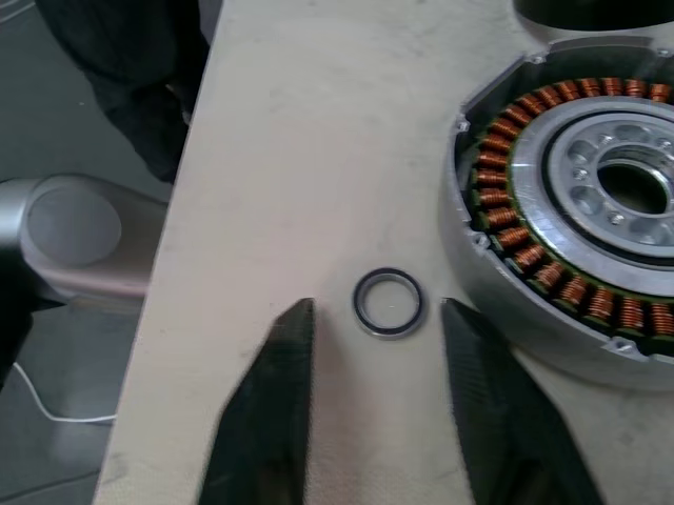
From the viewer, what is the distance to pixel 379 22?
16.9 centimetres

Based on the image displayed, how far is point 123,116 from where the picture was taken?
70.2 centimetres

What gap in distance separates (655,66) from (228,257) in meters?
0.133

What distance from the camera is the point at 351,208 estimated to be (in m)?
0.127

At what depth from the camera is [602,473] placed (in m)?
0.090

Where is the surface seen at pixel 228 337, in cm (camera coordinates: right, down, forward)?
(-2.8, 2.4, 11.1)

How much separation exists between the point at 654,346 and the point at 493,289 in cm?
3.4

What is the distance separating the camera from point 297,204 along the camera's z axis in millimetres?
129

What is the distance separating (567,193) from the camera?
9.7 centimetres

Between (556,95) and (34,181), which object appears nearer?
(556,95)

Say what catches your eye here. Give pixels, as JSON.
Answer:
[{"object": "small ring", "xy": [387, 301]}]

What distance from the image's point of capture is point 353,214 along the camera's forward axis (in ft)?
0.413

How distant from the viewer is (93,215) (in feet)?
0.918

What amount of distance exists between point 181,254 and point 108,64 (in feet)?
2.069

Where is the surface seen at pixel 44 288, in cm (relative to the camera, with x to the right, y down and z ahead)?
(-18.9, 2.8, 26.8)

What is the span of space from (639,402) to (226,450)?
0.308ft

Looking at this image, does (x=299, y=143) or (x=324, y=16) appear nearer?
(x=299, y=143)

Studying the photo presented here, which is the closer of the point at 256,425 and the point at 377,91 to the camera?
the point at 256,425
